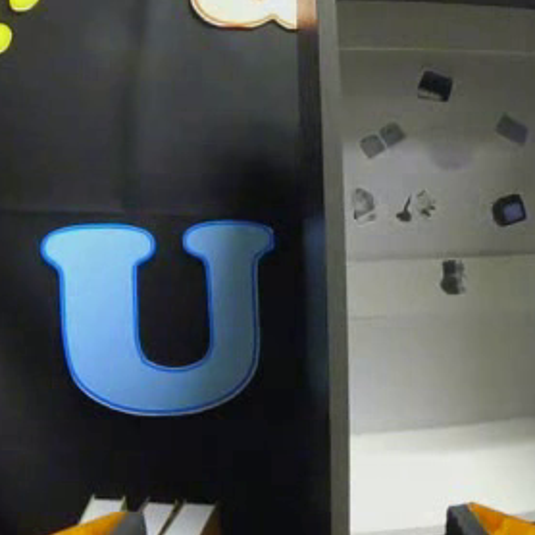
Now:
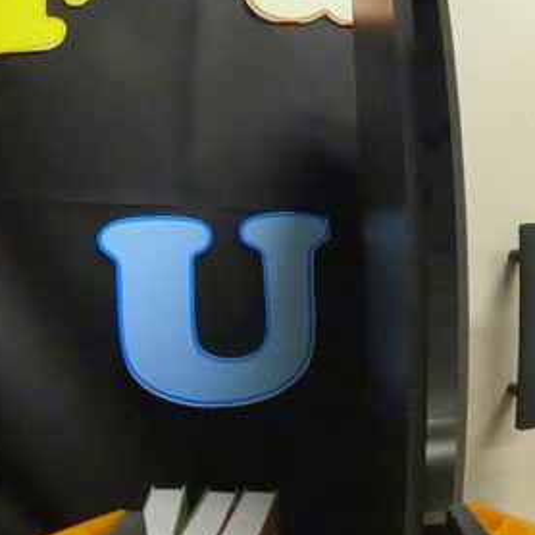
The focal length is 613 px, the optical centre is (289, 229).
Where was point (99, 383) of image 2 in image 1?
[42, 392]
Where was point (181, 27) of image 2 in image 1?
[128, 33]
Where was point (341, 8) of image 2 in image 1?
[288, 12]
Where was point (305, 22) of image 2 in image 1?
[252, 26]
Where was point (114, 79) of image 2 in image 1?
[59, 86]
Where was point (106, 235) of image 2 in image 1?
[50, 244]
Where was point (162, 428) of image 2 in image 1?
[102, 437]
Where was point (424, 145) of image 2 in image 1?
moved
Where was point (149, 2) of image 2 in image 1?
[96, 8]
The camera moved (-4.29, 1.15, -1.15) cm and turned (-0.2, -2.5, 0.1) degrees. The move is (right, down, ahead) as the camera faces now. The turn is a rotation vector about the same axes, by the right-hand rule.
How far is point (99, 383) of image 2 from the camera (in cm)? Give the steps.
In image 1: (42, 392)
Lens distortion: too large to triangulate
Estimated depth ≈ 83.5 cm
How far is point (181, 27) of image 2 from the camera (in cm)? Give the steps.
In image 1: (128, 33)
Lens distortion: too large to triangulate
Estimated depth ≈ 88.2 cm
